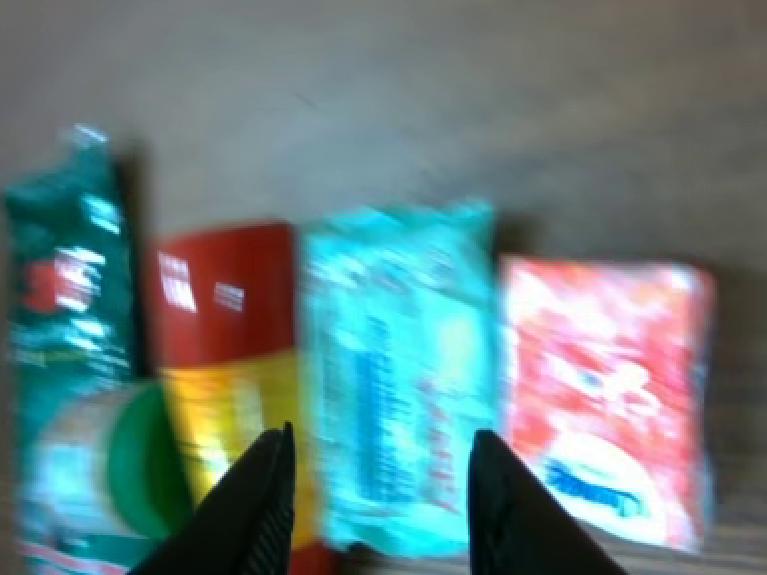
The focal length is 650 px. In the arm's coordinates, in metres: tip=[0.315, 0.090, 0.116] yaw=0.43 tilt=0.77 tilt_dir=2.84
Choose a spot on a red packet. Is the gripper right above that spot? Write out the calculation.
Red packet: at (605, 318)
Spot straight below the gripper: (595, 370)
Gap right in the picture ≈ 0.003 m
Gap up in the picture ≈ 0.014 m
Picture right, in the arm's axes = (cos(yaw), sin(yaw)) = (cos(0.43), sin(0.43)) = (0.909, 0.417)
Picture up, in the arm's axes = (-sin(yaw), cos(yaw)) = (-0.417, 0.909)
Move = gap right × picture right + gap up × picture up = 0.003 × (0.909, 0.417) + 0.014 × (-0.417, 0.909) = (-0.003, 0.014) m
New position = tip + move = (0.315, 0.090) + (-0.003, 0.014) = (0.312, 0.104) m
Distance to move = √((-0.003)² + 0.014²) = 0.014 m
Lined up (within 0.02 m)? 0.014 < 0.02, so yes
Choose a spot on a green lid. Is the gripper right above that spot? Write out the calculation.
Green lid: at (151, 494)
Spot straight below the gripper: (595, 370)
Gap right in the picture ≈ -0.158 m
Gap up in the picture ≈ -0.059 m
Picture right, in the arm's axes = (cos(yaw), sin(yaw)) = (cos(0.43), sin(0.43)) = (0.909, 0.417)
Picture up, in the arm's axes = (-sin(yaw), cos(yaw)) = (-0.417, 0.909)
Move = gap right × picture right + gap up × picture up = -0.158 × (0.909, 0.417) + (-0.059) × (-0.417, 0.909) = (-0.119, -0.120) m
New position = tip + move = (0.315, 0.090) + (-0.119, -0.120) = (0.196, -0.030) m
Distance to move = √((-0.119)² + (-0.120)²) = 0.169 m
Lined up (within 0.02 m)? 0.169 ≥ 0.02, so no
